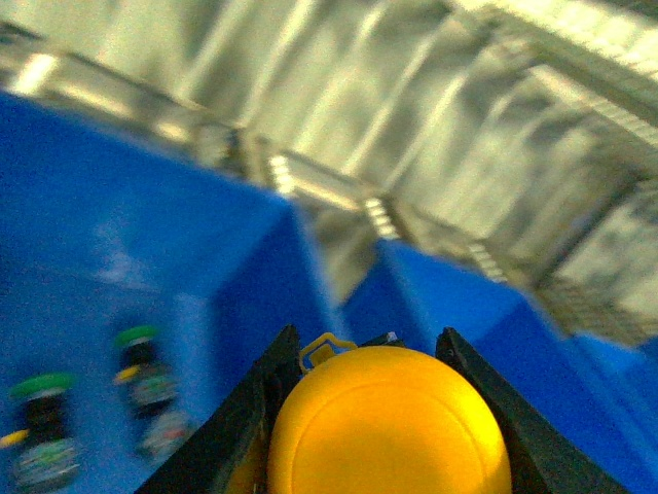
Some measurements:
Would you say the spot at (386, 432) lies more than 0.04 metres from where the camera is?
yes

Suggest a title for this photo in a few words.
Among the blue bins

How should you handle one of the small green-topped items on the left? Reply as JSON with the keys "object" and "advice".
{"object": "small green-topped item", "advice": "Grip it gently around the body, keep it upright and lift it clear of the blue walls before moving sideways."}

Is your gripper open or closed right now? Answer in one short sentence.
It looks partly open, with its fingers spread around a rounded object.

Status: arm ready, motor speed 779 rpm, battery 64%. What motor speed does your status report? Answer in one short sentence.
The motor speed is 779 rpm.

